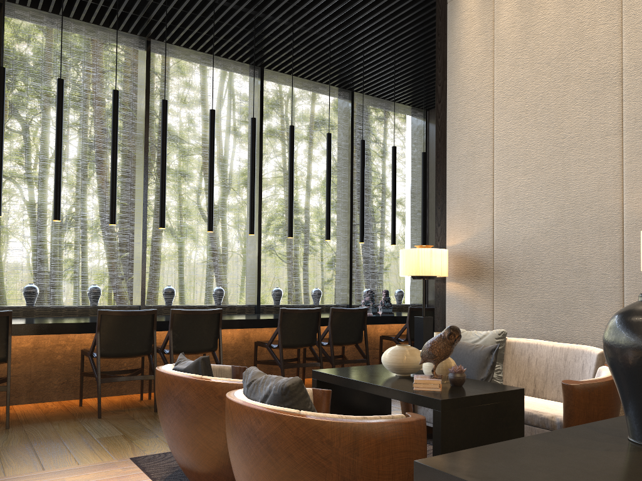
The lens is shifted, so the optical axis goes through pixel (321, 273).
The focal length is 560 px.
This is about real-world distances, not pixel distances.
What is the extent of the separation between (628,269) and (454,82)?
208 centimetres

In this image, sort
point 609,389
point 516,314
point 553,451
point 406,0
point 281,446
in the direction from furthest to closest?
1. point 406,0
2. point 516,314
3. point 609,389
4. point 281,446
5. point 553,451

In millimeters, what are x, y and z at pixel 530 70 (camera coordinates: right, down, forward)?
(1473, -1427, 3899)

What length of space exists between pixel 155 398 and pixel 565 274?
126 inches

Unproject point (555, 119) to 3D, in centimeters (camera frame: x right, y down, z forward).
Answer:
(158, -104, 373)

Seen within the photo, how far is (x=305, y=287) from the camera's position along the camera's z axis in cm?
2297

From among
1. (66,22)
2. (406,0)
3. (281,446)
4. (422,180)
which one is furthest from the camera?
(422,180)

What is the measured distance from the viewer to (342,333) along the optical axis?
18.4 ft

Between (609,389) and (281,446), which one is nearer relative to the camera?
(281,446)

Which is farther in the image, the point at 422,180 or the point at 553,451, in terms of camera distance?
the point at 422,180

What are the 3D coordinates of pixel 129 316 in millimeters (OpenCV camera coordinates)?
(-1516, 343, 4393)

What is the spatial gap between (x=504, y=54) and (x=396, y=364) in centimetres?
256

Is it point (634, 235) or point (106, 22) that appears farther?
point (106, 22)

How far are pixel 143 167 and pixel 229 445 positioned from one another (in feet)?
16.9

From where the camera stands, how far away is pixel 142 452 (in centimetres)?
335

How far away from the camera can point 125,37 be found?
644 centimetres

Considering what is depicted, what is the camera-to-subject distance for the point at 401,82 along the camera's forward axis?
7845 mm

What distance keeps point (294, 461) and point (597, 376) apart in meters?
2.05

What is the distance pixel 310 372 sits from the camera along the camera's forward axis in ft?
20.5

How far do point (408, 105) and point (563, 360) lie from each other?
6305 mm

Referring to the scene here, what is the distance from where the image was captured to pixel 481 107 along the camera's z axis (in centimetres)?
426

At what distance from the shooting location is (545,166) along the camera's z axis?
379 centimetres

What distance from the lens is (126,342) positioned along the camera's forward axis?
175 inches
